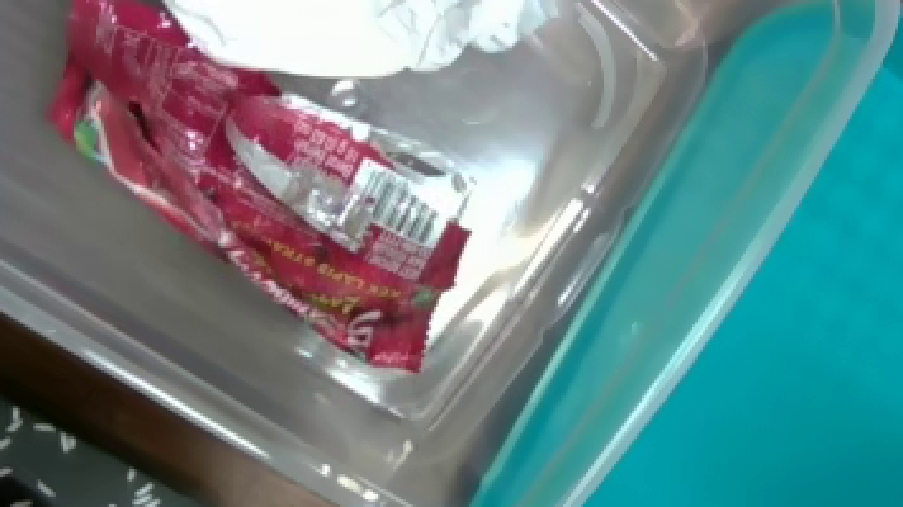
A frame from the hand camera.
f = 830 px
Operator: Which way should the camera turn, left or right, for the red wrapper to leave the frame before whatever is at the centre of the current view does?
Robot: right
Operator: Would shoving the red wrapper rightward bring it closer to the middle of the picture?
Robot: yes
